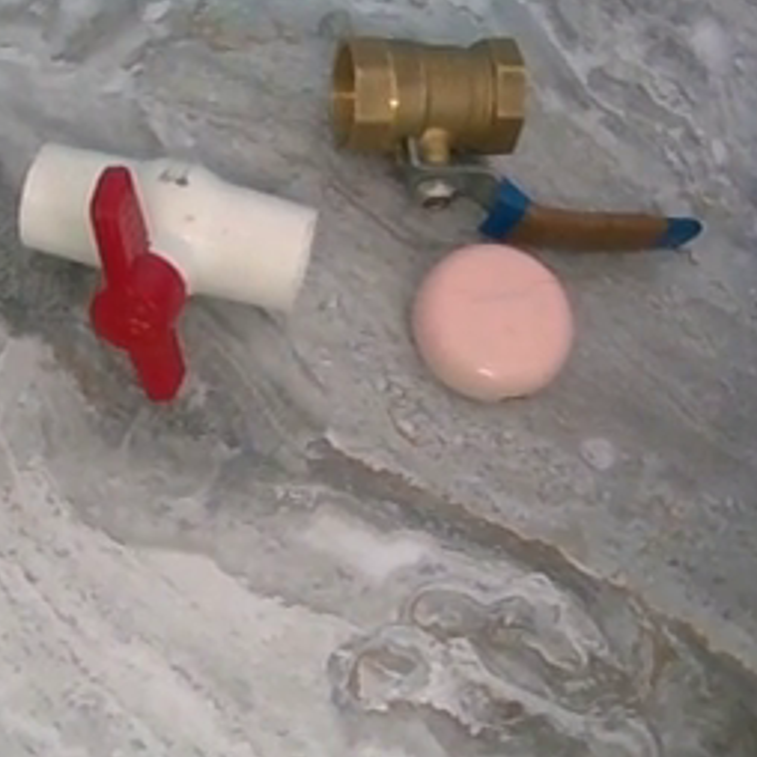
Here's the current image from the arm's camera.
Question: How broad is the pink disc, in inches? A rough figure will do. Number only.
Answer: 2

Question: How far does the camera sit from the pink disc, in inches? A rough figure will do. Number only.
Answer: 14

